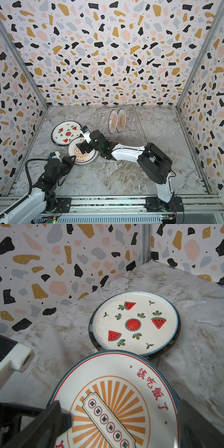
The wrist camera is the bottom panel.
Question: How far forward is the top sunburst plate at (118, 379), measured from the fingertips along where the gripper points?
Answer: 83 mm.

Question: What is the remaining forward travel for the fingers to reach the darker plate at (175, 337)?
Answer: The darker plate at (175, 337): 170 mm.

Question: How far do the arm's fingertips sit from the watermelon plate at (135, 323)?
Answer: The fingertips are 238 mm from the watermelon plate at (135, 323).

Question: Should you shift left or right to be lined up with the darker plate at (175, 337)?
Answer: Right, judging by the image.

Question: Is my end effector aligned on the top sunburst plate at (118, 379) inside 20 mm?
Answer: No

